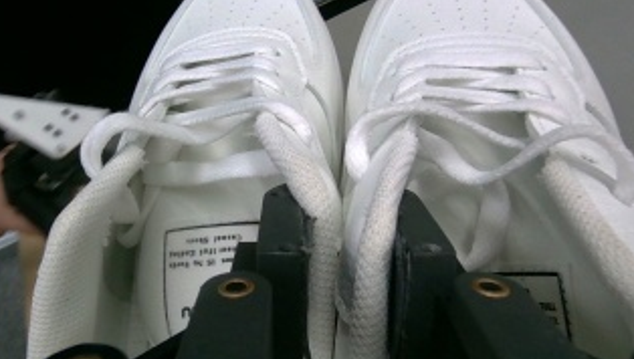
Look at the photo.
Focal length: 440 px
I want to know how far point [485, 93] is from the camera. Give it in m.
0.139
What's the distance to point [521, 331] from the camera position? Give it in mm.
62
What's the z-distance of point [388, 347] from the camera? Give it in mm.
87
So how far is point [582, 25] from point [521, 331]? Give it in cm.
58.8
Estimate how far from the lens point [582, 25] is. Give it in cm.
53.4
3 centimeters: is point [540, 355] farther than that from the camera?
yes
